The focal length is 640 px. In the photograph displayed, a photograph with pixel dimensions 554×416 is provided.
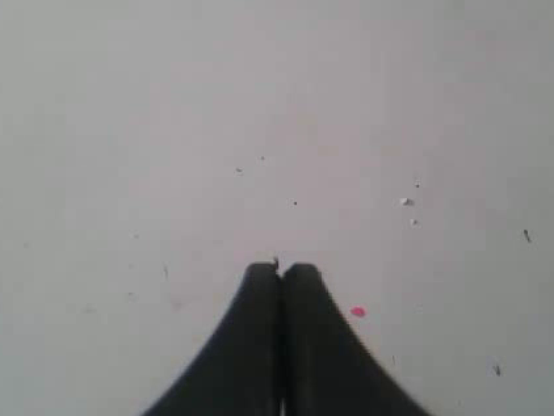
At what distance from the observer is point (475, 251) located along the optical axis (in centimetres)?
29.6

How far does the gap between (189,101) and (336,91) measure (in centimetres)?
8.5

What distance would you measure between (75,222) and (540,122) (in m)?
0.255

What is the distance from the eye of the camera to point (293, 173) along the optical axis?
0.321m

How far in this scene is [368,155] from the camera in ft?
1.095

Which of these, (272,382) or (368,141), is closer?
(272,382)

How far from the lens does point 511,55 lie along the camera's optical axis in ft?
1.335

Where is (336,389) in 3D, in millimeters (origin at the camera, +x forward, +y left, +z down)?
(79, -7, 21)

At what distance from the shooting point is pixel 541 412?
0.810 ft

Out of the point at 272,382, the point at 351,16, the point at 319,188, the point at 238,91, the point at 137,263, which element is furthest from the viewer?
the point at 351,16

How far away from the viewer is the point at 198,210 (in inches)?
11.78

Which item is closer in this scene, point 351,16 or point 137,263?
point 137,263

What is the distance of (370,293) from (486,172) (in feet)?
0.340

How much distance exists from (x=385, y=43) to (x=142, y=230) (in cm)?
20.7

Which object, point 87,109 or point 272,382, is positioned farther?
point 87,109

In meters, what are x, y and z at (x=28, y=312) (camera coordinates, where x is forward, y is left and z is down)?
(0.258, 0.097, 0.040)

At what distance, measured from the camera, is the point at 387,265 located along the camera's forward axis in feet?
0.941

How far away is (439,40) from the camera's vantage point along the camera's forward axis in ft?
1.354

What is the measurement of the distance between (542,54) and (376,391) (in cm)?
38.7

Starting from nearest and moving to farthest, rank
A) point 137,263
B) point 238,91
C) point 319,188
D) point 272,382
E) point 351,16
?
1. point 272,382
2. point 137,263
3. point 319,188
4. point 238,91
5. point 351,16

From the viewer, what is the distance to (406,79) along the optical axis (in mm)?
382

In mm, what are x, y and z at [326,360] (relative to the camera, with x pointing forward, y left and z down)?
(86, -6, 19)

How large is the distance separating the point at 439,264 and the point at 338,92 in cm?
12.5
